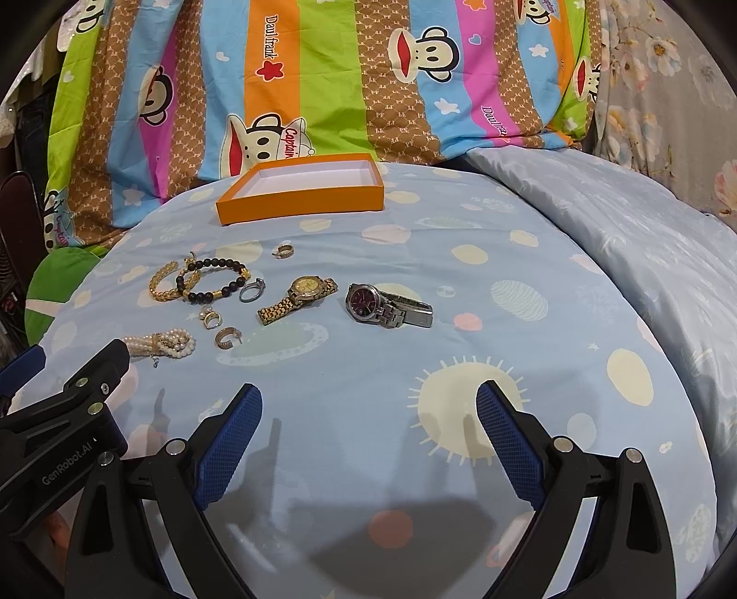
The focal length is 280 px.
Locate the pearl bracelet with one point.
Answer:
(171, 343)

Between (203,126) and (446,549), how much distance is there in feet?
2.660

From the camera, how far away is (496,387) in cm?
10.2

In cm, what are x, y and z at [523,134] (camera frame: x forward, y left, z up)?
(57.5, -40.8, 46.8)

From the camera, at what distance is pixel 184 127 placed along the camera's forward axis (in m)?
0.503

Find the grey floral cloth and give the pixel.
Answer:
(668,92)

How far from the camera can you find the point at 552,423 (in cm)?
12.8

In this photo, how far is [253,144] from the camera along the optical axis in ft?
1.645

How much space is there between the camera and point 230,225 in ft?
1.034

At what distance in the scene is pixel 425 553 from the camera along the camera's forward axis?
8.8 cm

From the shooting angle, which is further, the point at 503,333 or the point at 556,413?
the point at 503,333

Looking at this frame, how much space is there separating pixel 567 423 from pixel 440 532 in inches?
3.72

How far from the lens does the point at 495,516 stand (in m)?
0.097

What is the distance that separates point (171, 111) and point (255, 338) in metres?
0.777

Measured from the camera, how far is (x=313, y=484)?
114mm

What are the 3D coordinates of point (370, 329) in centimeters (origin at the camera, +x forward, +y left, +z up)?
(18.6, 0.0, -1.3)

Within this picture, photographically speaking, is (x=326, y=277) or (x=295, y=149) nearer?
(x=326, y=277)

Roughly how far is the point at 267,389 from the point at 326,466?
0.188 ft
